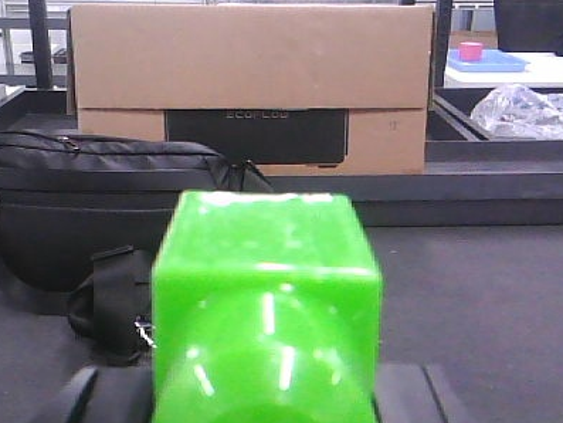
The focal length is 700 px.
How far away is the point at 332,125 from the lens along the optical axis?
91.7cm

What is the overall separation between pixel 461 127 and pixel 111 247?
996 millimetres

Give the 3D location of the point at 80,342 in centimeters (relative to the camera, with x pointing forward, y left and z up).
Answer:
(66.9, 19.5, -12.7)

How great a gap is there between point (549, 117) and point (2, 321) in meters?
1.34

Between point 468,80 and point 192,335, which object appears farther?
point 468,80

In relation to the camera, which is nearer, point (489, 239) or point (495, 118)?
point (489, 239)

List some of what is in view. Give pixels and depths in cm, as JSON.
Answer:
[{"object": "bright green block", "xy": [267, 303], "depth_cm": 8.5}, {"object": "dark grey conveyor", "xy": [562, 331], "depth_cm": 71.8}, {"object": "cardboard box", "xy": [251, 80], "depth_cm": 88.6}]

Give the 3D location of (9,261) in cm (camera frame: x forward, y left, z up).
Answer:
(73.6, 29.1, -5.4)

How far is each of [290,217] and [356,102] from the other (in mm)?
827

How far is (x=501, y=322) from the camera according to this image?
729 mm

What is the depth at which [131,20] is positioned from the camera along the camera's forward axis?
0.85 meters

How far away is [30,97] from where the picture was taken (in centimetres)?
141.7

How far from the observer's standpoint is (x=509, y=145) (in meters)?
1.18

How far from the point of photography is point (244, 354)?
0.08m

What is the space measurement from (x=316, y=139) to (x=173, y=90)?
19.6 centimetres

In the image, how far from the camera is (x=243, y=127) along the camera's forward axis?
0.90 metres

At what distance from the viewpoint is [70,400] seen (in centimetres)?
9.1
